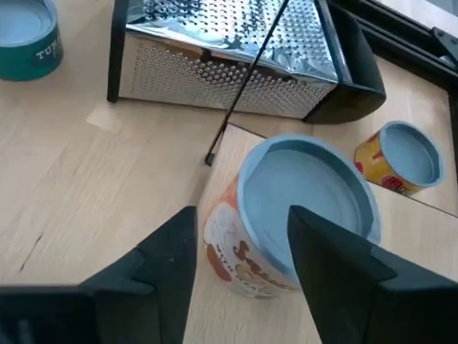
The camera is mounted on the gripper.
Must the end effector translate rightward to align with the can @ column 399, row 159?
Yes.
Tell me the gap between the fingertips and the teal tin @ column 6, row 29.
About 21.7 cm.
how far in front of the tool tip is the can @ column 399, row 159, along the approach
About 15.1 cm.
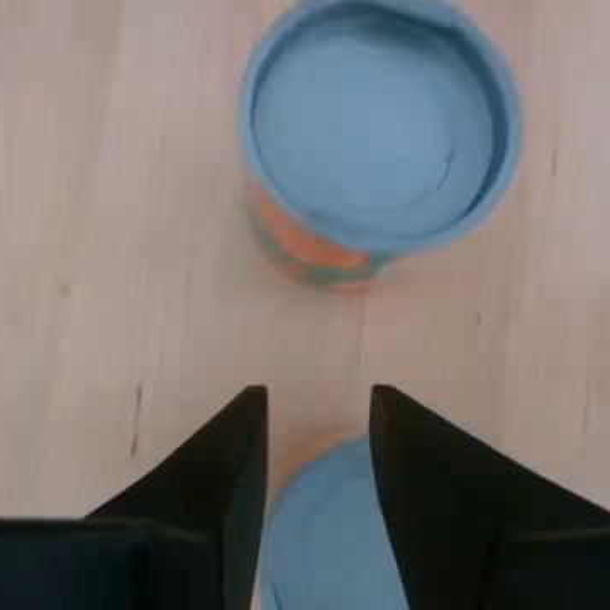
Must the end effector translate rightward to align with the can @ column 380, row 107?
Yes.
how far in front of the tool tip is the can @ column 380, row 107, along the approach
About 4.3 cm.
